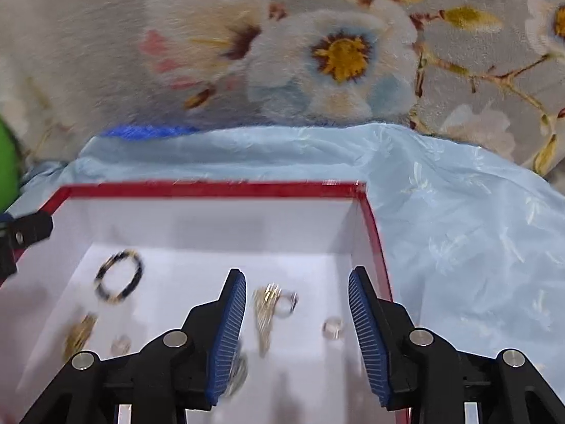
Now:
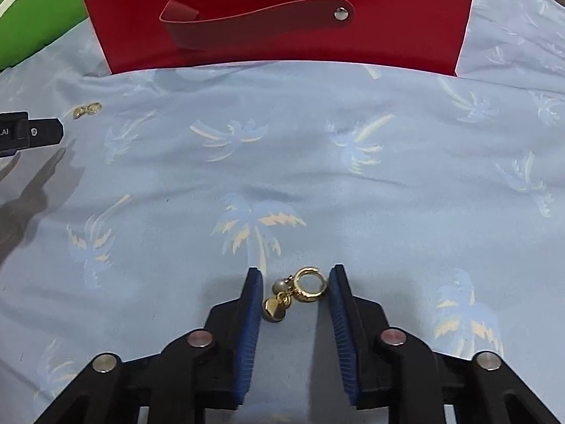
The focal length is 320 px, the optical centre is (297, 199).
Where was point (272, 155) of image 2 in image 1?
out of view
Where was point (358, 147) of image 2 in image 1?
out of view
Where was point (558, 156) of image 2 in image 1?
out of view
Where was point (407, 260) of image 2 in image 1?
out of view
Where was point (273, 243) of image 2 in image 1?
out of view
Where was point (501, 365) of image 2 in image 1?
on the gripper
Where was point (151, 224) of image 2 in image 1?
out of view
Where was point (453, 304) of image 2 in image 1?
out of view
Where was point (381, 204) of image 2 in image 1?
out of view
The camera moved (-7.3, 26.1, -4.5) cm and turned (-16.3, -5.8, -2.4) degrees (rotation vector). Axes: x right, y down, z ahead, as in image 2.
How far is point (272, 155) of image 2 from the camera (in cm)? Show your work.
Same point in image 1: out of view, so can't triangulate
Depth by eye ≈ 17.6 cm
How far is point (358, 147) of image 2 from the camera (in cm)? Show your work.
Same point in image 1: out of view, so can't triangulate
Depth by eye ≈ 17.6 cm
